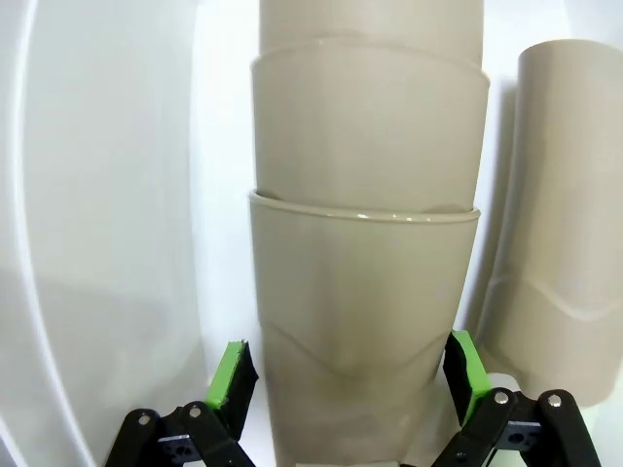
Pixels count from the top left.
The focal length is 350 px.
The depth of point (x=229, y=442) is 80 millimeters.
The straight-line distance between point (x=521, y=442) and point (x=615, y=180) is 101 millimeters.
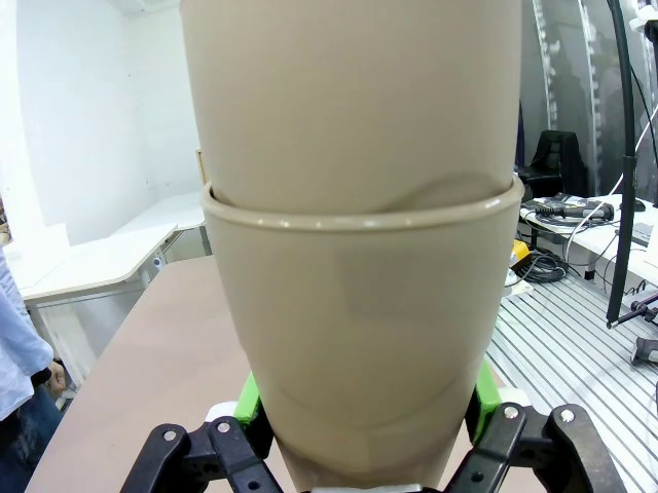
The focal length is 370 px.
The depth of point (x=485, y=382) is 104 millimeters.
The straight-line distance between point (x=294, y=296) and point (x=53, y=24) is 2632 millimeters.
